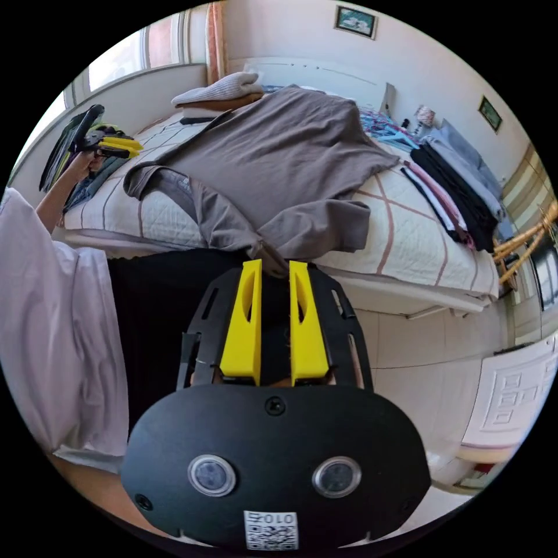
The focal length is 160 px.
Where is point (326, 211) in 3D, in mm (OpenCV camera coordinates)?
(71, -111, 223)

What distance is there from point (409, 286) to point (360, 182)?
0.856ft

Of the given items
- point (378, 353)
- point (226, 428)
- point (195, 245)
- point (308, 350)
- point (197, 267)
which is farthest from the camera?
point (378, 353)

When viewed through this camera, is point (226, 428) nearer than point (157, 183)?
Yes

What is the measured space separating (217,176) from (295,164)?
16.2 cm

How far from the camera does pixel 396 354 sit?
27.99 inches

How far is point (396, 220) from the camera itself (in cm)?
26.8

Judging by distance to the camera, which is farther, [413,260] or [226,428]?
[413,260]

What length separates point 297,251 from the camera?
8.83 inches

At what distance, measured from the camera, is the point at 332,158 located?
303 millimetres

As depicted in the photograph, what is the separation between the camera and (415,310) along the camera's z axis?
68.0cm

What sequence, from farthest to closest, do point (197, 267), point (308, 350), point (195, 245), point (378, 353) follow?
point (378, 353) > point (195, 245) > point (197, 267) > point (308, 350)

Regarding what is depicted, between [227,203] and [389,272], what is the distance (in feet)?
1.09

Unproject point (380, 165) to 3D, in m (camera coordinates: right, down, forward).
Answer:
(0.266, -0.315, 0.312)

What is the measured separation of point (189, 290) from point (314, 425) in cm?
22.6

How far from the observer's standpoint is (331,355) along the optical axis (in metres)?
0.07

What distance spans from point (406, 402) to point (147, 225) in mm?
1339

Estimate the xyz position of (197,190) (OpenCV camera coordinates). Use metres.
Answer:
(-0.138, -0.161, 0.230)

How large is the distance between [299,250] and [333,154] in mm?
299

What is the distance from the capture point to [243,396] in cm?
4.7

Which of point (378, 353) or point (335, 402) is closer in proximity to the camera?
point (335, 402)

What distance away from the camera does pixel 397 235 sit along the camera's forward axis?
0.26 meters

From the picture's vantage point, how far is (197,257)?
239mm
